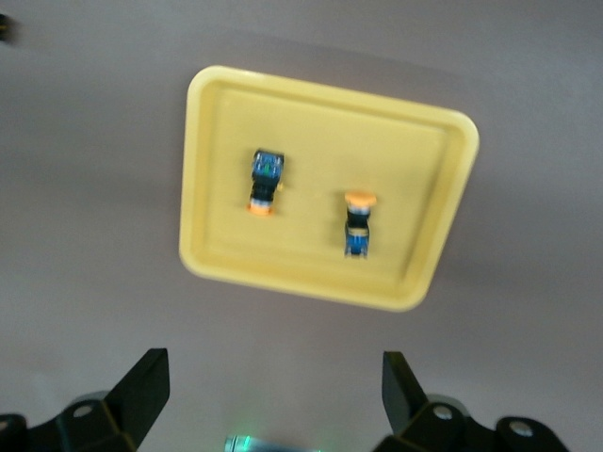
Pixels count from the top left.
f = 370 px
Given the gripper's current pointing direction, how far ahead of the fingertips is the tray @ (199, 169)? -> 30.4 centimeters along the approach axis.
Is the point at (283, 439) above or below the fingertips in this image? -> The point at (283, 439) appears below the fingertips in the image.
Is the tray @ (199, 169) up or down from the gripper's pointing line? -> It's up in the gripper's frame.
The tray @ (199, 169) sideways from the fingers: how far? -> Roughly 11.6 centimeters left for the tray @ (199, 169).
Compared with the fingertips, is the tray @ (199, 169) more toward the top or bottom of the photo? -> The tray @ (199, 169) is nearer the top of the photo than the fingertips.
